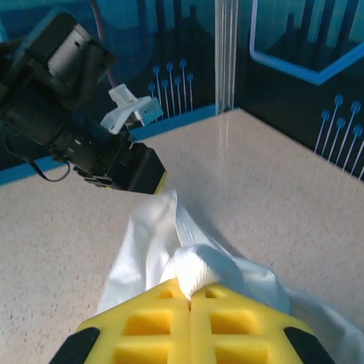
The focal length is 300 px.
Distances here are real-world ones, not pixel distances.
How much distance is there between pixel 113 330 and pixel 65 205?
0.53m

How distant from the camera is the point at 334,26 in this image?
1.665 ft

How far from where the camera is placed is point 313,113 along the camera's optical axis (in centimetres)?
60.7

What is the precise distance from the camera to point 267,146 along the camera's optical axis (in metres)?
0.66

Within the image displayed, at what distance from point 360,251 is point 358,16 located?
36.9 centimetres

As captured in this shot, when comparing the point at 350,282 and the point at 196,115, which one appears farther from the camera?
the point at 196,115

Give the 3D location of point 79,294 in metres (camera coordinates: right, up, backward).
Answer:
(-0.142, -0.155, -0.410)

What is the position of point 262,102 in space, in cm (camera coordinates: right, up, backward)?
(20.0, 19.8, -73.3)

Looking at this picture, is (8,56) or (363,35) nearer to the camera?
(8,56)

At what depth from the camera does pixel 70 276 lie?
0.43m

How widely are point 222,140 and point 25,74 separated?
1.612ft

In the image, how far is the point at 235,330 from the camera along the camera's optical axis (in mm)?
72

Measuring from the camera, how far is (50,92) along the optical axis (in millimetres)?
277

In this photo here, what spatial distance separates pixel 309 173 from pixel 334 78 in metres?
0.18

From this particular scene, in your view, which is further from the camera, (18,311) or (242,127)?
(242,127)

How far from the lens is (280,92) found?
0.67 m

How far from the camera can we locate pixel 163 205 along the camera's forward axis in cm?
48.9
